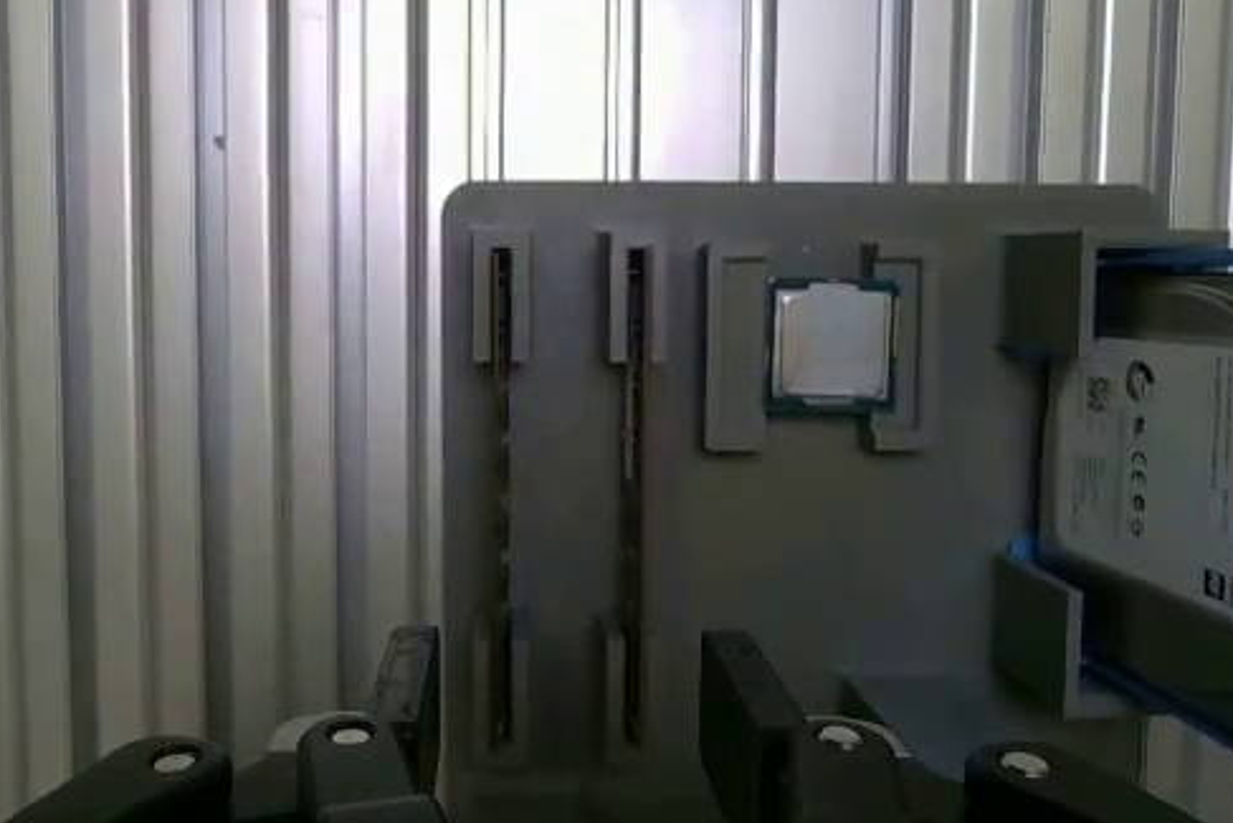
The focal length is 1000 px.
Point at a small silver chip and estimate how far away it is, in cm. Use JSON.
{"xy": [834, 325], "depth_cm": 27.3}
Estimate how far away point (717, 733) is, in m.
0.135
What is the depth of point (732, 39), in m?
0.286
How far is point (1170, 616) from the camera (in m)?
0.233
